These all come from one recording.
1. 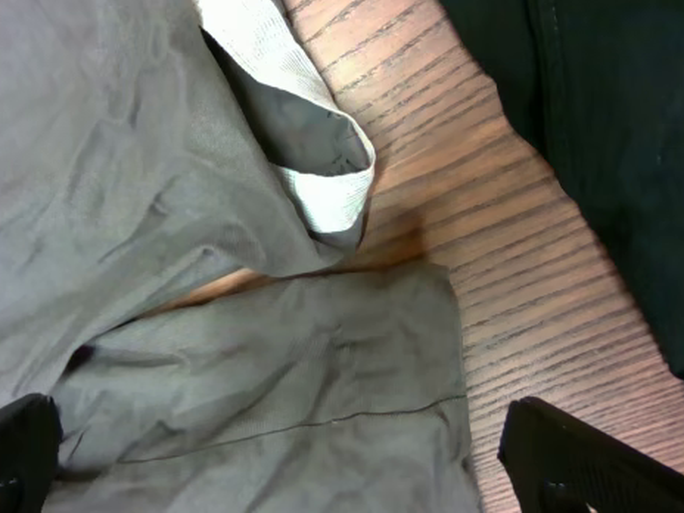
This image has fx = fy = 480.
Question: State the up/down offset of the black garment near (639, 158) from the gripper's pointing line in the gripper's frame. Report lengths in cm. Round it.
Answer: up 3 cm

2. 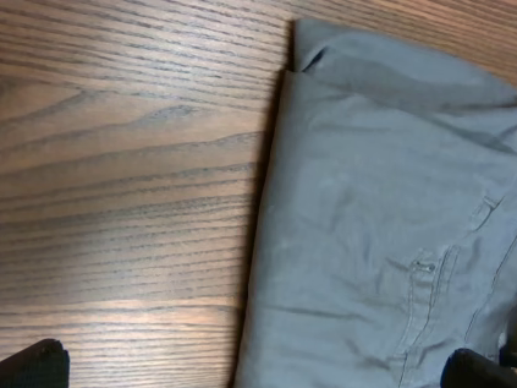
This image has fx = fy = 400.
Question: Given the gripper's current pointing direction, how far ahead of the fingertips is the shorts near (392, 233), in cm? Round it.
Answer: 18 cm

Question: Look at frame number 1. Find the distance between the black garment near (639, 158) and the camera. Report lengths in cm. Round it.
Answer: 15 cm

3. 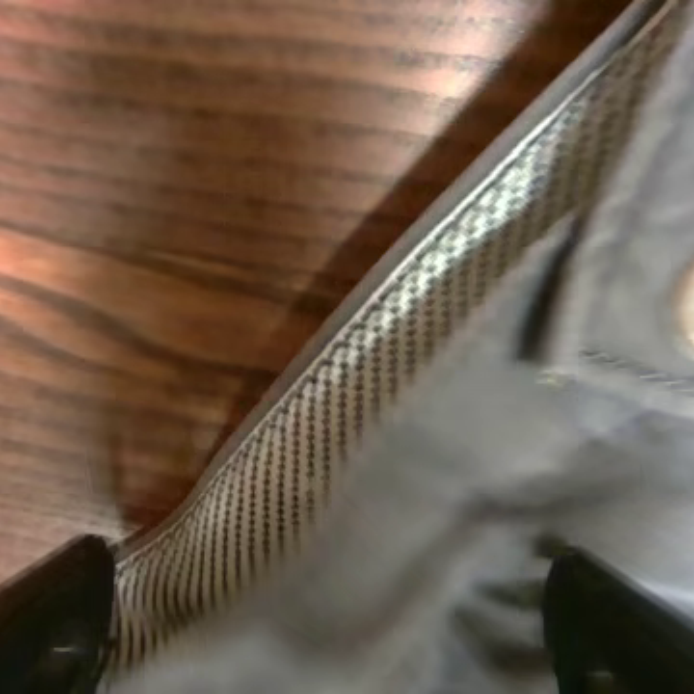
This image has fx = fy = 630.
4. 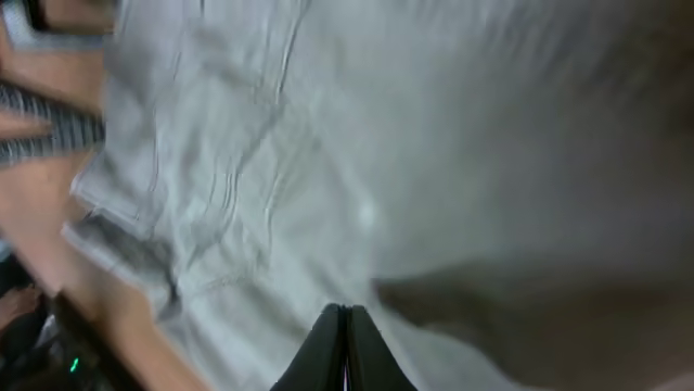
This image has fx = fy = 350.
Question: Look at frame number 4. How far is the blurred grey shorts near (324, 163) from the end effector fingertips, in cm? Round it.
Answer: 6 cm

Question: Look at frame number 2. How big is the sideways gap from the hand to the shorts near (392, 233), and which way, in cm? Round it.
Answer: right 10 cm

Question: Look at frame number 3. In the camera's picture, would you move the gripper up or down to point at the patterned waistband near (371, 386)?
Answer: up

